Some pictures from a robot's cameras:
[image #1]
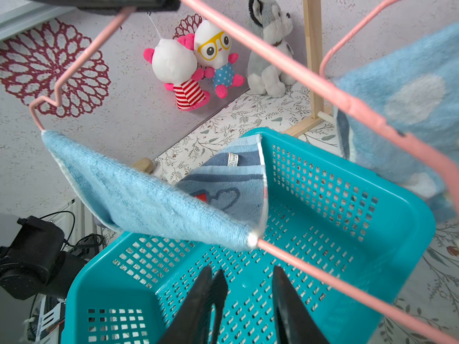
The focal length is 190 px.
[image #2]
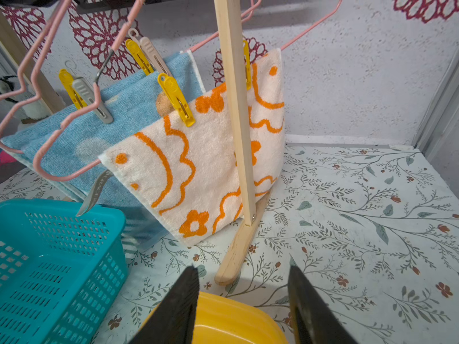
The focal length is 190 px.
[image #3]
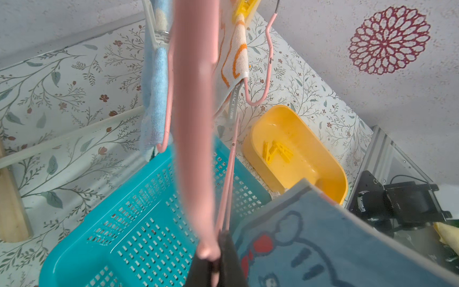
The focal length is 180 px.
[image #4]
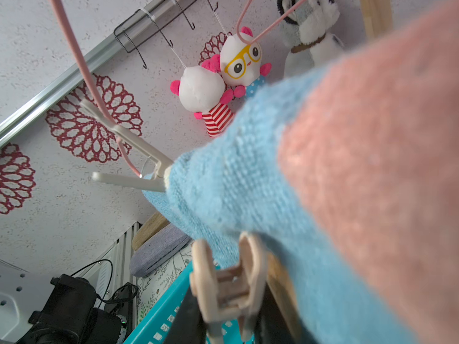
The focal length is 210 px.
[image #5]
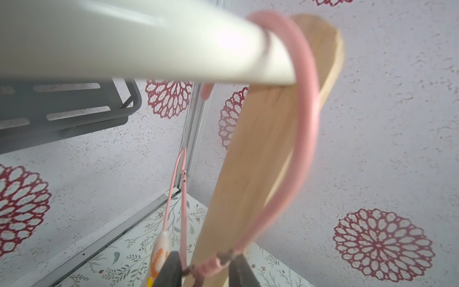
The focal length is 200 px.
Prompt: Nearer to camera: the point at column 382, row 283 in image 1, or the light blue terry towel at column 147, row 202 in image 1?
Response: the point at column 382, row 283 in image 1

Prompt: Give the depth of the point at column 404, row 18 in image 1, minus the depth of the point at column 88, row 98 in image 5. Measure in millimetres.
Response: 135 millimeters

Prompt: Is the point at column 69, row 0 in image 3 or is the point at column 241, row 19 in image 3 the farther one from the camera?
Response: the point at column 69, row 0 in image 3

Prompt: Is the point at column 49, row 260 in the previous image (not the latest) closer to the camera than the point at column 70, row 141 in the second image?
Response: no

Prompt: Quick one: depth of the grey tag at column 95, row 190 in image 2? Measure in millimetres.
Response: 209 millimeters

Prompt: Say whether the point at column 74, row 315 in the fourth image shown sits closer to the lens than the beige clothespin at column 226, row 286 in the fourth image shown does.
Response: no

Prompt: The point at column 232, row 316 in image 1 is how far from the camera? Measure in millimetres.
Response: 262 millimeters

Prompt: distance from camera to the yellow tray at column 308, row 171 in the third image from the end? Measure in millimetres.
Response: 479 millimeters

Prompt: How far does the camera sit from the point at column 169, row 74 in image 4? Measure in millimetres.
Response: 548 millimeters

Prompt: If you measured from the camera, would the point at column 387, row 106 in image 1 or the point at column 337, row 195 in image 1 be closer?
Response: the point at column 387, row 106 in image 1

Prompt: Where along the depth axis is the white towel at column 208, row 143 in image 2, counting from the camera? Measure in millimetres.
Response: 256 millimeters

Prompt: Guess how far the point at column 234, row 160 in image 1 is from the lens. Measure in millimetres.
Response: 304 millimeters

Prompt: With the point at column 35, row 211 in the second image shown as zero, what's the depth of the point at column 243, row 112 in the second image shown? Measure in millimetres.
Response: -120 millimeters

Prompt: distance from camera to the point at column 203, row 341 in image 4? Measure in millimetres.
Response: 72 millimeters

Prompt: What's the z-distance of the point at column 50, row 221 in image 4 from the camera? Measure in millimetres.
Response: 560 millimeters

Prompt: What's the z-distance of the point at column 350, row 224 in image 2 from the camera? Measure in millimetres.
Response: 330 millimeters

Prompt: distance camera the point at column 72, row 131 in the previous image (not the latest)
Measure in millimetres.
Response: 510 millimeters

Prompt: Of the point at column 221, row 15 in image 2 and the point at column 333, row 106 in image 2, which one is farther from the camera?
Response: the point at column 333, row 106 in image 2

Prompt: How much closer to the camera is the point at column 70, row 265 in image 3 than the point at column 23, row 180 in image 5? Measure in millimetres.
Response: 66 millimeters

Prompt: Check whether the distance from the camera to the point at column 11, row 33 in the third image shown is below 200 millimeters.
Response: no

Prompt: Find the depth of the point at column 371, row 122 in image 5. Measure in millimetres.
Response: 426 millimeters

